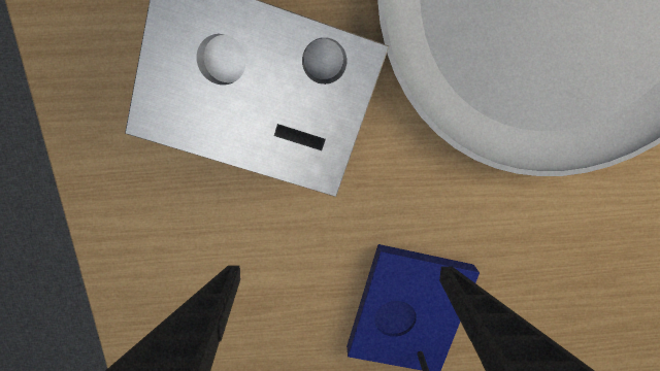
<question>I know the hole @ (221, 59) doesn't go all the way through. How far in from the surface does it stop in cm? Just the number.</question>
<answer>1.3</answer>
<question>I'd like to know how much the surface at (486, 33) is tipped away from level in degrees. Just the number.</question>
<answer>0</answer>
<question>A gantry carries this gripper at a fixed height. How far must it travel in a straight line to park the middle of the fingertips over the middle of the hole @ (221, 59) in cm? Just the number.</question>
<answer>8.8</answer>
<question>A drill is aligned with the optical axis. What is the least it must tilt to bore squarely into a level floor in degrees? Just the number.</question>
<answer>18</answer>
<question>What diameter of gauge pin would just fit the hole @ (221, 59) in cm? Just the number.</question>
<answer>2.2</answer>
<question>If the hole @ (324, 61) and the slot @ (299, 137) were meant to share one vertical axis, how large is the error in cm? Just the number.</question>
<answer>3.7</answer>
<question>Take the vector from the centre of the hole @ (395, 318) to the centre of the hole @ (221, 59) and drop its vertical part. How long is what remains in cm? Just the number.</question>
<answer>19.6</answer>
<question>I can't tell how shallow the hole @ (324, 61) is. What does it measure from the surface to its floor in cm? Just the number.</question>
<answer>3.0</answer>
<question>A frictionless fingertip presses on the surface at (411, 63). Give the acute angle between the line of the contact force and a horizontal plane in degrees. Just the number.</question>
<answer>67</answer>
